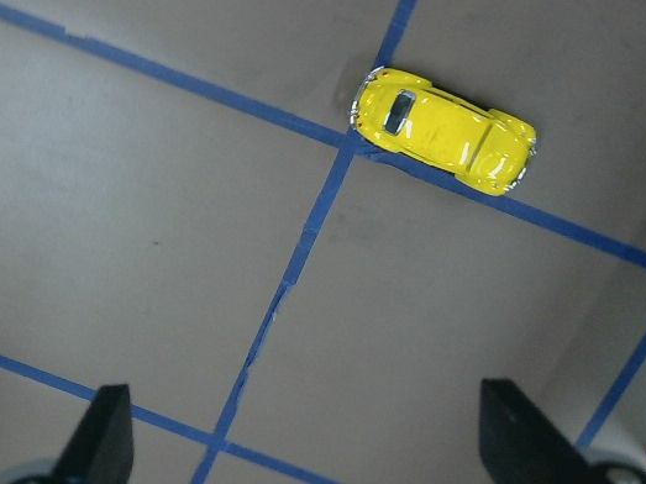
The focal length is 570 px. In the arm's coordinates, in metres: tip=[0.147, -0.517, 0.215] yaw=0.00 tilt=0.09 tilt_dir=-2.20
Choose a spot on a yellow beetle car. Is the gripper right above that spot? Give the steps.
Yellow beetle car: pixel (406, 116)
Going straight down, the gripper lands at: (295, 213)
Offset right in the picture ≈ 0.064 m
Offset up in the picture ≈ 0.064 m
Picture right, in the arm's axes = (cos(yaw), sin(yaw)) = (cos(0.00), sin(0.00)) = (1.000, 0.000)
Picture up, in the arm's axes = (-sin(yaw), cos(yaw)) = (0.000, 1.000)
Move = offset right × picture right + offset up × picture up = 0.064 × (1.000, 0.000) + 0.064 × (0.000, 1.000) = (0.064, 0.064) m
Goal = tip + move = (0.147, -0.517) + (0.064, 0.064) = (0.211, -0.453) m
Distance to move = √(0.064² + 0.064²) = 0.091 m
Lined up (within 0.02 m)? 0.091 ≥ 0.02, so no
